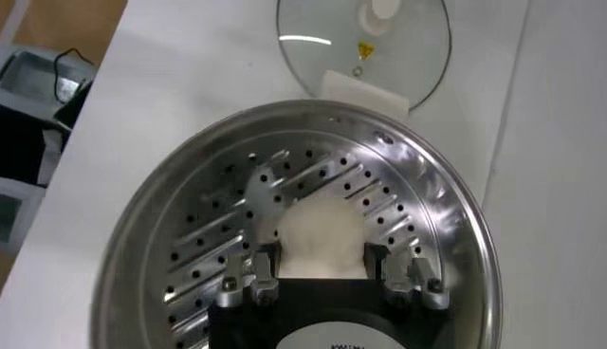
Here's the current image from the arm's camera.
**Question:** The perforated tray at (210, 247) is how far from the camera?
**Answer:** Somewhere near 279mm.

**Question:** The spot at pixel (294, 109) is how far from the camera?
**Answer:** Somewhere near 231mm.

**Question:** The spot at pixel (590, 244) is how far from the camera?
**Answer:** Somewhere near 522mm.

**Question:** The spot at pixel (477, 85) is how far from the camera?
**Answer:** Somewhere near 514mm.

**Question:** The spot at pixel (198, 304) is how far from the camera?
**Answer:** Somewhere near 274mm.

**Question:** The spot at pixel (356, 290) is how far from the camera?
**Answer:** Somewhere near 157mm.

